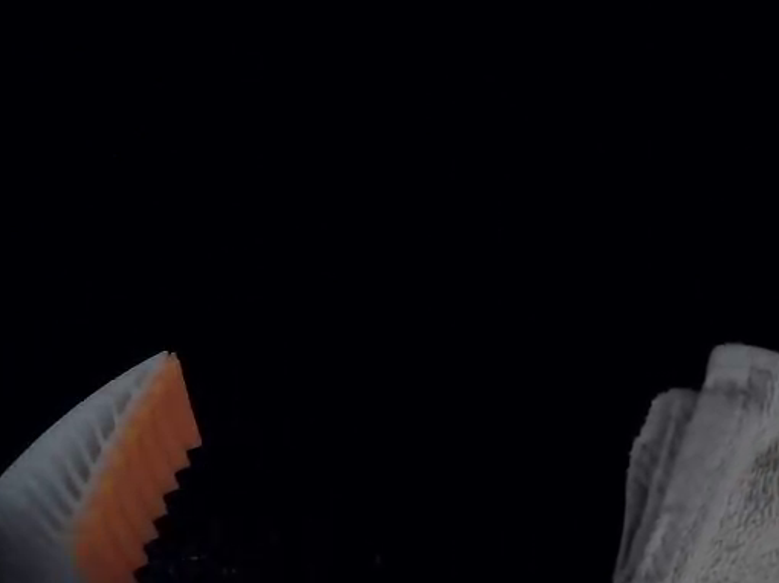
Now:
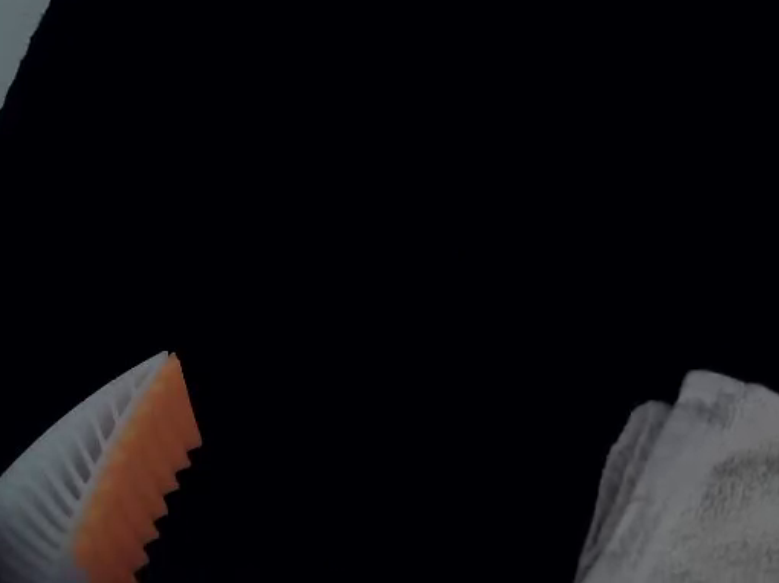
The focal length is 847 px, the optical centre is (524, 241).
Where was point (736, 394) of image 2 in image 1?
[773, 369]
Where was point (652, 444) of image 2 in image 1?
[681, 440]
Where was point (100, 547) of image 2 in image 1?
on the gripper
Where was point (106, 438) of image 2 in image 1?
on the gripper
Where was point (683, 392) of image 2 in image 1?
[710, 374]
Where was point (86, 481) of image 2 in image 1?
on the gripper
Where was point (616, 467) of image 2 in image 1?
[642, 466]
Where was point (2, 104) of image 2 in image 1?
out of view
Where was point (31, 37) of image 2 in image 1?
out of view
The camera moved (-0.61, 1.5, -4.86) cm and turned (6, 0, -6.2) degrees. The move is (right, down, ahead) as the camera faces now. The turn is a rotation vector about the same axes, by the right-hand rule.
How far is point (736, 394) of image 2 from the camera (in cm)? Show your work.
Match in image 1: (773, 369)
Lens distortion: too large to triangulate
Estimated depth ≈ 26.3 cm
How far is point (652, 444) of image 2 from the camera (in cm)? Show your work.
Match in image 1: (681, 440)
Lens distortion: too large to triangulate
Estimated depth ≈ 25.7 cm
